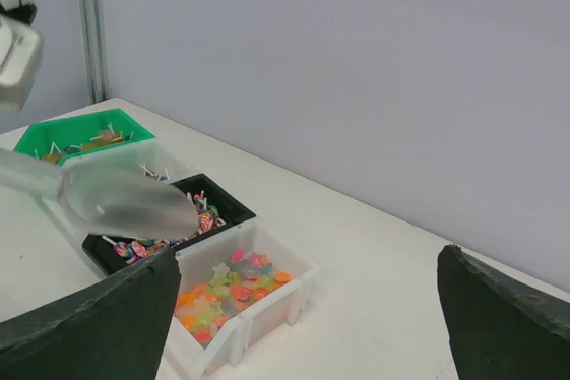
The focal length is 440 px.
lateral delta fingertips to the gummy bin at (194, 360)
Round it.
left: 11 centimetres
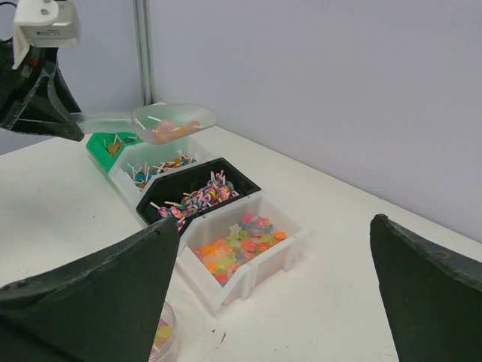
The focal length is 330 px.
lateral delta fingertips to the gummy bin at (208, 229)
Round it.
left: 11 centimetres
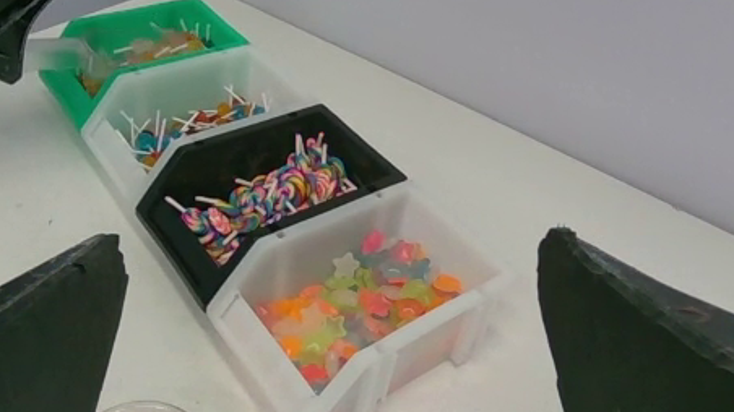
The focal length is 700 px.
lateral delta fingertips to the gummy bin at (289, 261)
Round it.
left: 3 centimetres
